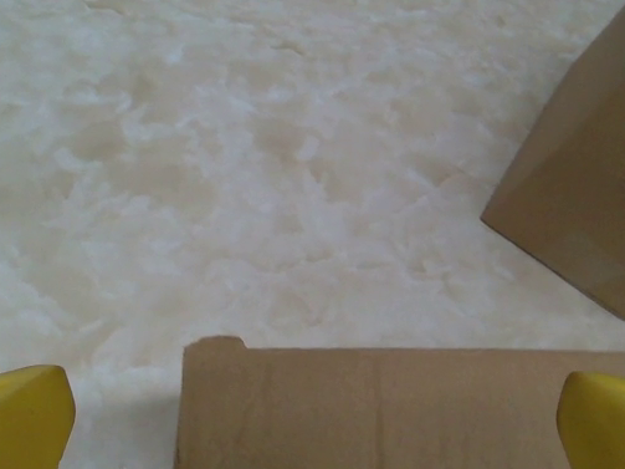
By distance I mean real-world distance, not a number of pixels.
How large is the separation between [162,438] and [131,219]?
0.464 ft

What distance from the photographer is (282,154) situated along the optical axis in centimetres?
37.5

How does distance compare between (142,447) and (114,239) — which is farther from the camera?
(114,239)

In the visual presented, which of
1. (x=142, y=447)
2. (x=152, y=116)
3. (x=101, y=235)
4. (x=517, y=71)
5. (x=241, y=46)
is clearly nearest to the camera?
(x=142, y=447)

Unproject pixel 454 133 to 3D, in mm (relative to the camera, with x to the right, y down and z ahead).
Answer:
(121, -86, 413)

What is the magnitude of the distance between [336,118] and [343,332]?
175mm

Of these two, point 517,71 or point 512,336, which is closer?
point 512,336

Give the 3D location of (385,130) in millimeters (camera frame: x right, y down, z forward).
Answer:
(61, -87, 402)

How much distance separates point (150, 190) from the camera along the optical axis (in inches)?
13.52

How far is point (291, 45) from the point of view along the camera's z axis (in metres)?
0.42

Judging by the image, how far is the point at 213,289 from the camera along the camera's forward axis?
12.70 inches

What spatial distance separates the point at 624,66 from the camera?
25.0 cm

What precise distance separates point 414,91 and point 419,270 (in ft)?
0.55

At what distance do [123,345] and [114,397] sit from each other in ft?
0.10

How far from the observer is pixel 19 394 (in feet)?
0.26

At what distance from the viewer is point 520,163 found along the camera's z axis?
1.214ft

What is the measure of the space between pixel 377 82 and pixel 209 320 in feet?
0.81

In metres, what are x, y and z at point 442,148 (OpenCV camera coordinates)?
(0.109, -0.071, 0.405)

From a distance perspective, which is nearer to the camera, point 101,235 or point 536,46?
point 101,235

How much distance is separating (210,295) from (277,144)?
129 mm

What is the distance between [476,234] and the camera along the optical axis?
376 millimetres

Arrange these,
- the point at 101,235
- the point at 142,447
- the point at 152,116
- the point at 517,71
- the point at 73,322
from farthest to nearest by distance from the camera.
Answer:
the point at 517,71, the point at 152,116, the point at 101,235, the point at 73,322, the point at 142,447

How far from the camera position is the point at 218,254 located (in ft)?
1.09
